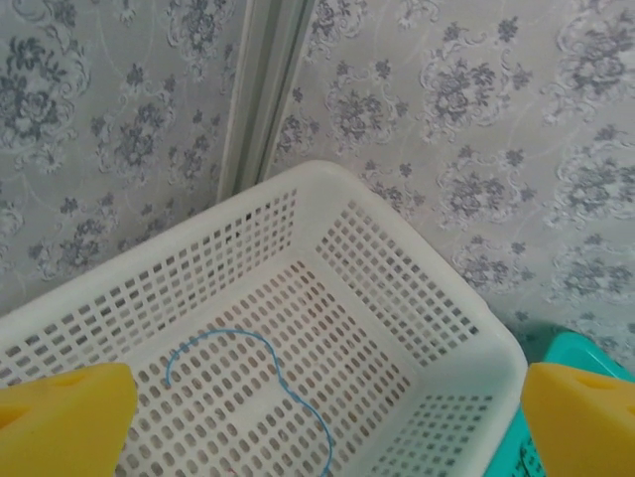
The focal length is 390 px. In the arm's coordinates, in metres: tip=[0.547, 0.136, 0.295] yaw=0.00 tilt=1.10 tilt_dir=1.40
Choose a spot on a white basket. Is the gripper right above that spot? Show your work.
White basket: at (428, 309)
Spot straight below the gripper: (218, 474)
Error right in the picture ≈ 0.163 m
Error up in the picture ≈ 0.132 m
Picture right, in the arm's axes = (cos(yaw), sin(yaw)) = (cos(0.00), sin(0.00)) = (1.000, 0.000)
Picture up, in the arm's axes = (-sin(yaw), cos(yaw)) = (0.000, 1.000)
Move = error right * picture right + error up * picture up = 0.163 * (1.000, 0.000) + 0.132 * (0.000, 1.000) = (0.163, 0.132) m
New position = tip + move = (0.547, 0.136) + (0.163, 0.132) = (0.710, 0.268) m
Length of the move = sqrt(0.163^2 + 0.132^2) = 0.210 m
Lined up (within 0.02 m)? 0.210 >= 0.02, so no
